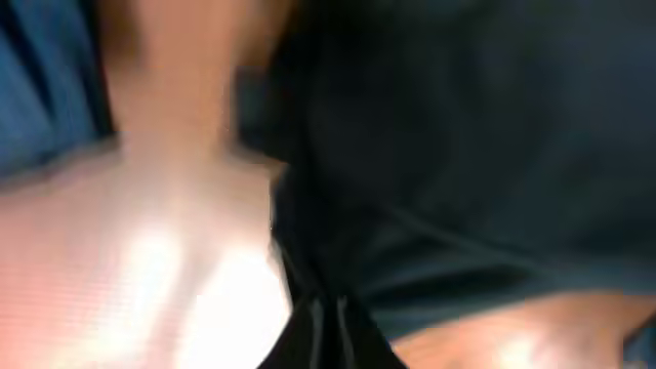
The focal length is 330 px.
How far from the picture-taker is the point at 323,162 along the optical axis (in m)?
0.333

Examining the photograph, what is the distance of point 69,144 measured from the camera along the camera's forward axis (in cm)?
18.6

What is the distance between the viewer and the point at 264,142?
315 millimetres

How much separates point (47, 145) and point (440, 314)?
39.5cm

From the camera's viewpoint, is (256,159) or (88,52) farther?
(256,159)

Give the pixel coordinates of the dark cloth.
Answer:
(462, 154)

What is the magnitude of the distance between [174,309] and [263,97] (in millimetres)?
216

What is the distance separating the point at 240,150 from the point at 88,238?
0.149 m

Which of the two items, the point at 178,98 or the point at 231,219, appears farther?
the point at 231,219

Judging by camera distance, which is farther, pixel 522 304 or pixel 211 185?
pixel 522 304

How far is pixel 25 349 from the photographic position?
28.2cm

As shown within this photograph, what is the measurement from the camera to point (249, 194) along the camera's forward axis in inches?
12.49

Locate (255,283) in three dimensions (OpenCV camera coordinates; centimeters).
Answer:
(-7.6, 9.9, 33.3)

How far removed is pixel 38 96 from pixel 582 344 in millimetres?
690

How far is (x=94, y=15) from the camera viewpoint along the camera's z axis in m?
0.259

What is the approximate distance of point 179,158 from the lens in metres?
0.294

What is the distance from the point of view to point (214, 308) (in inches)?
12.78

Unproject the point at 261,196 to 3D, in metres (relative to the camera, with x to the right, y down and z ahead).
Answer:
(-0.067, 0.011, 0.321)
